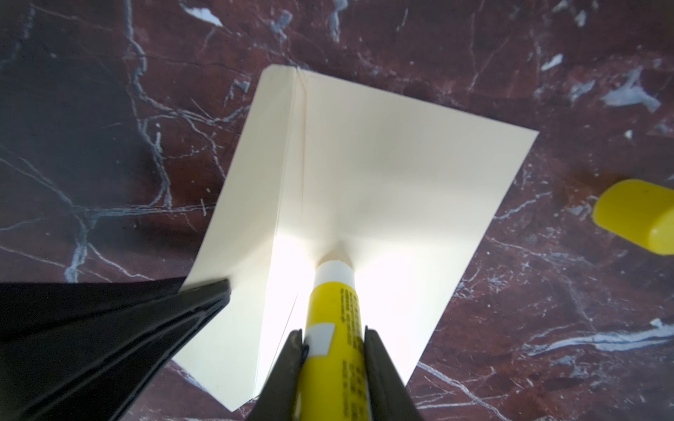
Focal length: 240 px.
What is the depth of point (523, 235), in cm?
12.9
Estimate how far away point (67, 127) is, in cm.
11.0
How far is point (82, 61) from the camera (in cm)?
10.0
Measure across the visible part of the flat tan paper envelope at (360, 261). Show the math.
True size ≈ 14.5 cm
Endpoints: (215, 207), (451, 295)
Size in the image = √((451 - 215)² + (295 - 207)²) = 252 px
